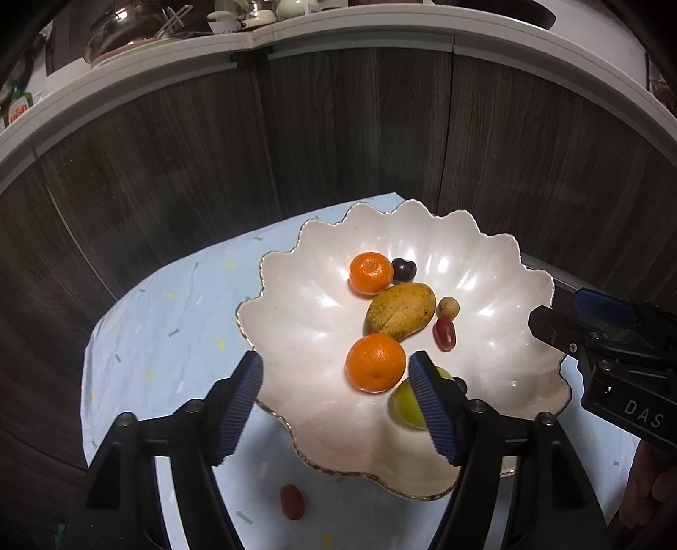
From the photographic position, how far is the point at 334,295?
271 mm

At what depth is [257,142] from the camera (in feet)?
1.599

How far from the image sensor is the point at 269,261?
23.2 cm

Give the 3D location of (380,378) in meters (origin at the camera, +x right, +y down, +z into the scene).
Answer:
(0.033, 0.066, 0.178)

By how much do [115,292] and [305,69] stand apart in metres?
0.510

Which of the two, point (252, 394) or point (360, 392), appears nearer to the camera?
point (252, 394)

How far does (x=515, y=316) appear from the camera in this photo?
215 mm

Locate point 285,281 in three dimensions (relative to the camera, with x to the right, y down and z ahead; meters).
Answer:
(-0.047, -0.006, 0.242)

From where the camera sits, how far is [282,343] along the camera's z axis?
0.215 metres

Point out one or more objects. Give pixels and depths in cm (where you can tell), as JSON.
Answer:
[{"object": "white scalloped bowl", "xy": [305, 322], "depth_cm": 24.5}, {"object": "pale blue patterned cloth", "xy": [169, 322], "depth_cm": 26.6}, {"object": "yellow mango", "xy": [401, 311], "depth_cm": 21.7}, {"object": "red grape", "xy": [443, 333], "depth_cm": 21.9}, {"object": "white counter", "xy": [127, 72]}, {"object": "tan round fruit", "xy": [447, 307], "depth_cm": 23.1}]

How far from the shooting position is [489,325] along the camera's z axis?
0.231 meters

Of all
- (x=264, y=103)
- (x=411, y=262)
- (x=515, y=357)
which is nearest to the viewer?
(x=515, y=357)

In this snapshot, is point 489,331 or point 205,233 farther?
point 205,233

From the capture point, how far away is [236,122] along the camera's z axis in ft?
1.362

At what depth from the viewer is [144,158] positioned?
289 millimetres

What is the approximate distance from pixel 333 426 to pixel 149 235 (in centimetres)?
41.0

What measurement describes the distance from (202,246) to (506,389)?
1.758ft

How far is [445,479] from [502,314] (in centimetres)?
18.0
